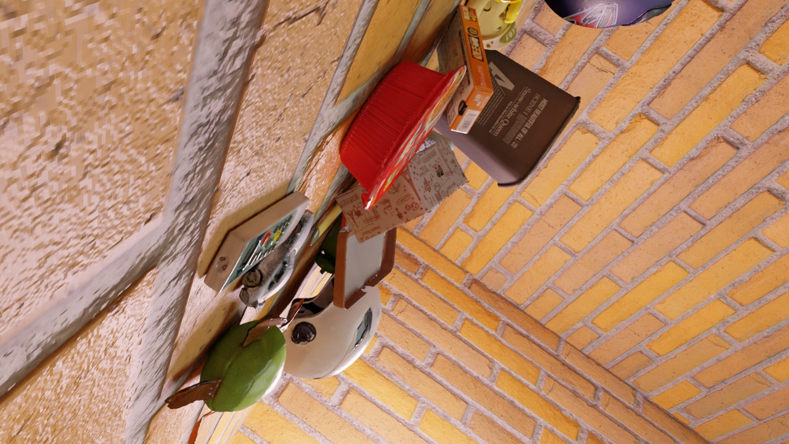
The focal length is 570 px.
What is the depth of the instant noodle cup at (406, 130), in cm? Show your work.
Edges: (463, 65), (365, 209)
True size ≈ 19.5 cm
Size in the image = sqrt((463 - 365)^2 + (209 - 65)^2) = 174 px
Distance from the camera = focal length * true size / size in the image = 570 * 19.5 / 174 = 63.9 cm
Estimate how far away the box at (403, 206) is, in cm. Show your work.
Edges: (456, 157), (333, 303)
True size ≈ 29.1 cm
Size in the image = sqrt((456 - 333)^2 + (303 - 157)^2) = 191 px
Distance from the camera = focal length * true size / size in the image = 570 * 29.1 / 191 = 86.8 cm
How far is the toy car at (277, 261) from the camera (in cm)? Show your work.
Edges: (313, 221), (239, 299)
True size ≈ 11.4 cm
Size in the image = sqrt((313 - 239)^2 + (299 - 221)^2) = 108 px
Distance from the camera = focal length * true size / size in the image = 570 * 11.4 / 108 = 60.2 cm
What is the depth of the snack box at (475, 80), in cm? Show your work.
Edges: (456, 14), (473, 124)
True size ≈ 14.0 cm
Size in the image = sqrt((473 - 456)^2 + (124 - 14)^2) = 111 px
Distance from the camera = focal length * true size / size in the image = 570 * 14.0 / 111 = 71.9 cm
